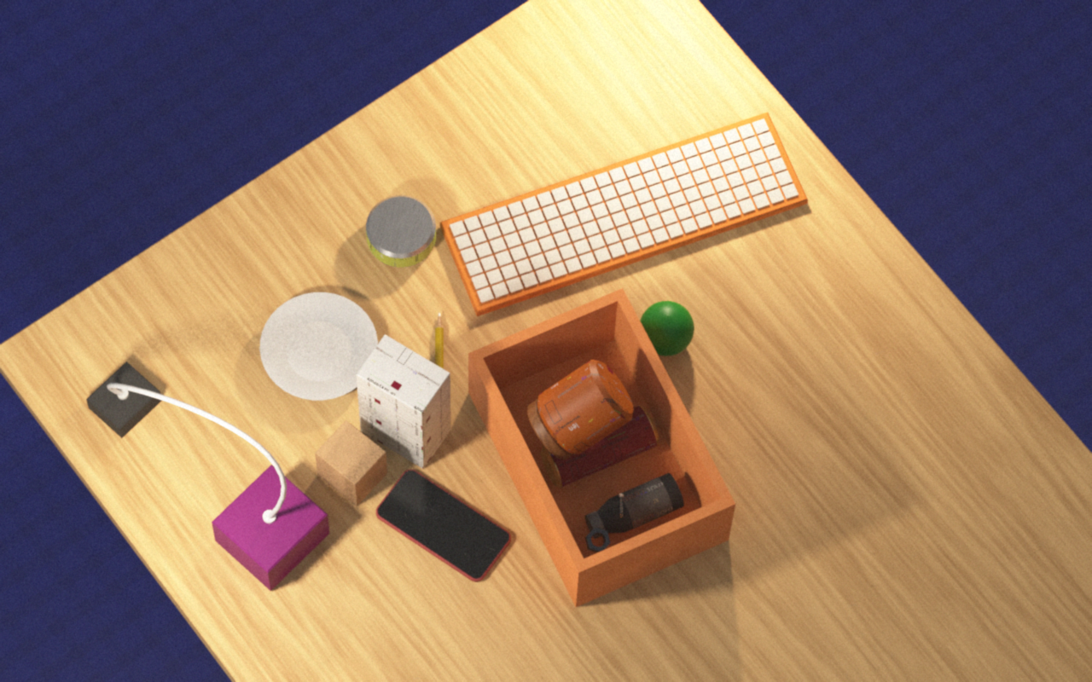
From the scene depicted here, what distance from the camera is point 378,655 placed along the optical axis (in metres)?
4.152

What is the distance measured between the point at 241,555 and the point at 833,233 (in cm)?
83.4

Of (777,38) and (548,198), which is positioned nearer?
(548,198)

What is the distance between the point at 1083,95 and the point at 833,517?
4.675 ft

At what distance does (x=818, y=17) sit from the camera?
5.485 metres

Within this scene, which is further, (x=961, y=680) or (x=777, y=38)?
(x=777, y=38)

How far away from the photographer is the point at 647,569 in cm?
417.7

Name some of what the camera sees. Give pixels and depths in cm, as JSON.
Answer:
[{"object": "nut", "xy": [604, 536], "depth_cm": 416.8}, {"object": "keyboard", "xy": [623, 213], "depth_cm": 436.7}]

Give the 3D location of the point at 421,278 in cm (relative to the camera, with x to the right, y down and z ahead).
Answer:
(-15.1, -7.6, 434.6)

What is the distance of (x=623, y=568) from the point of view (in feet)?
13.550

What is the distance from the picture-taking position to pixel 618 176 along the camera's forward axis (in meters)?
4.387

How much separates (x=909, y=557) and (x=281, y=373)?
30.68 inches

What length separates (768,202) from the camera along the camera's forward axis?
14.360ft

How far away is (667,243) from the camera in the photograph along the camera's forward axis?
14.289ft

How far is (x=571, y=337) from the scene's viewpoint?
424.2 centimetres

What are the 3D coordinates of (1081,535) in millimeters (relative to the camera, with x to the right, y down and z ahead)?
(633, 231, 4229)

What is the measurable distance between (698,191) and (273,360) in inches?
22.15
